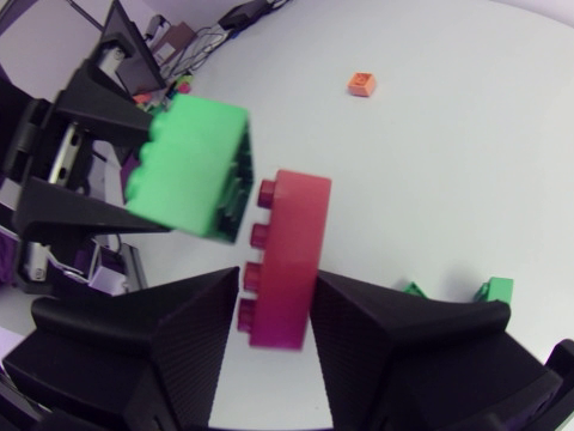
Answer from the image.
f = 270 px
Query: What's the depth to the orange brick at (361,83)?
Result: Roughly 350 millimetres.
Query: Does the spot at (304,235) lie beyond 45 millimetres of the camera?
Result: Yes.
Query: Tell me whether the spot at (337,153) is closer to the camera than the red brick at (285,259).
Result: No.
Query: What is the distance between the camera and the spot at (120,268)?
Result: Roughly 432 millimetres.
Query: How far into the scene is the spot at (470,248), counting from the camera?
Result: Roughly 213 millimetres.
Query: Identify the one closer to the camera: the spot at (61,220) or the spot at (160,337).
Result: The spot at (160,337).
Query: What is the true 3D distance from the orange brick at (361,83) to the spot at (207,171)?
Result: Roughly 345 millimetres.
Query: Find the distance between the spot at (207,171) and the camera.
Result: Roughly 84 millimetres.
